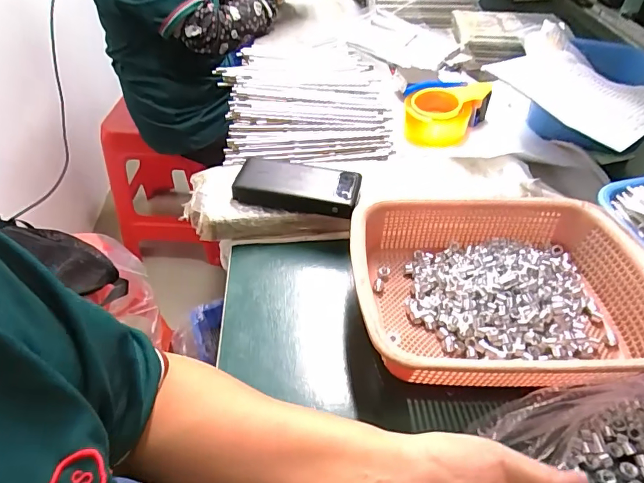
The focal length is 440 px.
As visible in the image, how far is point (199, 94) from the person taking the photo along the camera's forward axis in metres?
1.02

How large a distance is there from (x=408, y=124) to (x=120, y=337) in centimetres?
57.9

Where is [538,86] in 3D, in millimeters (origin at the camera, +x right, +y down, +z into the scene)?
(327, -235, 688)

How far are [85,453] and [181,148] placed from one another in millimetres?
1027

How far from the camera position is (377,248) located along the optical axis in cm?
53.7

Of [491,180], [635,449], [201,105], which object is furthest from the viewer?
[201,105]

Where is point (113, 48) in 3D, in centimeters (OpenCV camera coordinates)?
(-46.1, -42.7, 94.6)

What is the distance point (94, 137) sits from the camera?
123.4 cm

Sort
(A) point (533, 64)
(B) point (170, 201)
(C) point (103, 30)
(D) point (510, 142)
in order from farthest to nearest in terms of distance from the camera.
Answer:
(B) point (170, 201) > (C) point (103, 30) > (D) point (510, 142) > (A) point (533, 64)

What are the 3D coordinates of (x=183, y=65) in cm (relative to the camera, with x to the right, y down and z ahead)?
(-30.3, -38.5, 94.6)

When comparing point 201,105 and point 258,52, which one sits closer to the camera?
point 258,52

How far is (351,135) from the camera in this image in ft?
2.15

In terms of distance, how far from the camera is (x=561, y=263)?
52.3 centimetres

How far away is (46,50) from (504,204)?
119.5 centimetres

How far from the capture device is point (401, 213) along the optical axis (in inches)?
20.26

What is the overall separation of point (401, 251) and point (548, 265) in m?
0.16

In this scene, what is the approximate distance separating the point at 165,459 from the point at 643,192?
1.907 feet

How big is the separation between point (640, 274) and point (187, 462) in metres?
0.45

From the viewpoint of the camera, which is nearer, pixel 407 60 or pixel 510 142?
pixel 510 142

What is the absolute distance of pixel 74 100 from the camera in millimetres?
1164

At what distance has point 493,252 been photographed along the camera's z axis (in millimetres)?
518

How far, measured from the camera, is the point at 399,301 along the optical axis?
1.630 feet

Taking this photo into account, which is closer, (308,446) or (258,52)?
(308,446)
